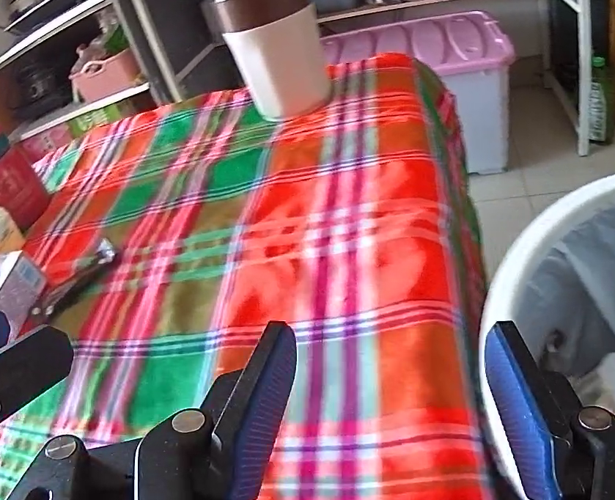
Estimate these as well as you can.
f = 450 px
> If you measured straight from the spot at pixel [486, 475] to the spot at pixel [158, 137] with a ruler, what would you get (cm)?
~45.4 centimetres.
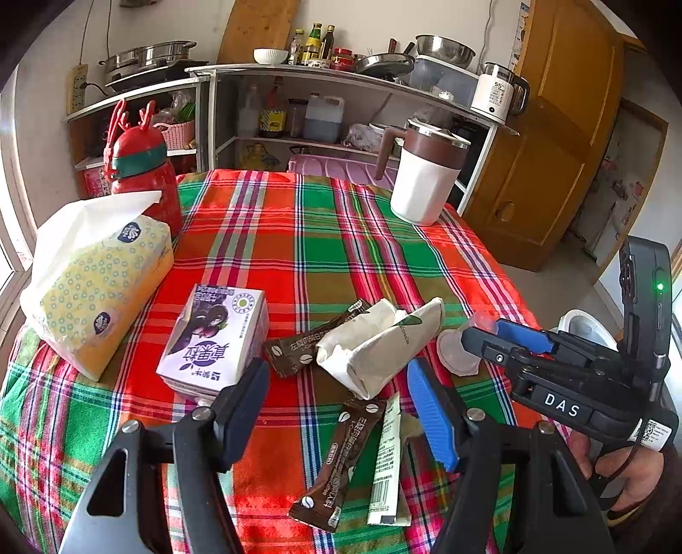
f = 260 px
> If you measured straight from the spot at pixel [348, 480] to the spot at pixel [144, 117] with a ruler, what would you get (cm)?
~31.8 centimetres.
